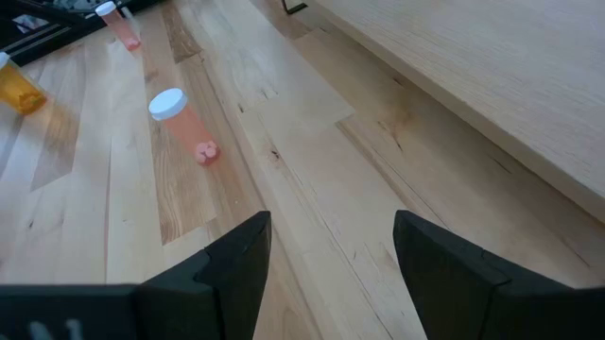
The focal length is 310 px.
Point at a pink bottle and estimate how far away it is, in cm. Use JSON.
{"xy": [171, 110], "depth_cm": 21.5}
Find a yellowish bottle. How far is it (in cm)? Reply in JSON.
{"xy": [22, 94], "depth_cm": 41.4}
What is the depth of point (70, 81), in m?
0.461
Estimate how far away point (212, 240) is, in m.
0.210
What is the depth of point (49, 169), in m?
0.323
